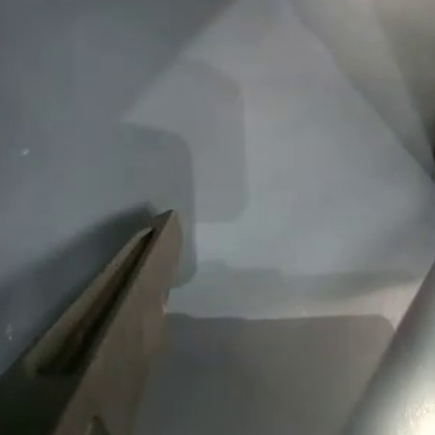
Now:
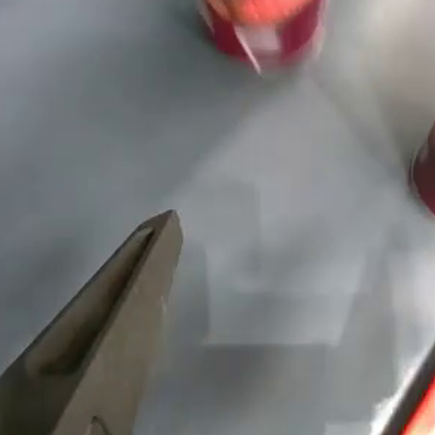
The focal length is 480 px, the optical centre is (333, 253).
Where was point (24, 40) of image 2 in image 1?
out of view
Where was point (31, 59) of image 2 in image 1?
out of view
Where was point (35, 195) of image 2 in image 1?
out of view
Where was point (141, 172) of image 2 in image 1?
[12, 99]
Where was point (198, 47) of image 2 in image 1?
out of view
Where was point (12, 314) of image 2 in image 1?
out of view
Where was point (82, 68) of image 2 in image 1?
out of view
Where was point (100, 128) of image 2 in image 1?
out of view
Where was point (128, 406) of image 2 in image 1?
on the gripper
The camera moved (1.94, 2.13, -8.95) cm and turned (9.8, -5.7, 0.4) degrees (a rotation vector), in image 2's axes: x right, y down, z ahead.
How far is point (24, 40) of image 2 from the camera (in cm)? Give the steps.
Match in image 1: out of view, so can't triangulate
Estimated depth ~ 25.2 cm
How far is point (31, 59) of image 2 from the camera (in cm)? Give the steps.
Match in image 1: out of view, so can't triangulate
Estimated depth ~ 24.7 cm
